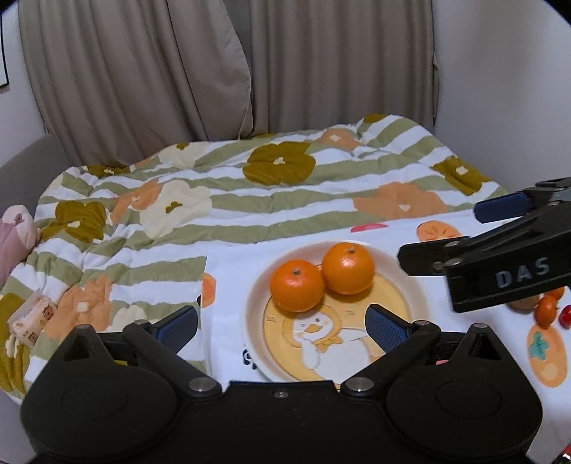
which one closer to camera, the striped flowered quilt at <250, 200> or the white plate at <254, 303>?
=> Going with the white plate.
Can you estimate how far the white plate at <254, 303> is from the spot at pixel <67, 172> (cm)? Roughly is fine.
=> It comes to 116cm.
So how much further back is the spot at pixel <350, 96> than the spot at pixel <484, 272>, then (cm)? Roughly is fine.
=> The spot at pixel <350, 96> is farther by 111cm.
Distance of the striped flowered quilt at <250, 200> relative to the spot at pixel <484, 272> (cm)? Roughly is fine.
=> Looks like 75cm.
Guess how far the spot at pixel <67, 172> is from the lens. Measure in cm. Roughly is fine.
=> It's 87cm away.
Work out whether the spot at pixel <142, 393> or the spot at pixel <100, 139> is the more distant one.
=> The spot at pixel <100, 139> is more distant.
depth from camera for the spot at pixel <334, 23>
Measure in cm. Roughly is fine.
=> 90cm.
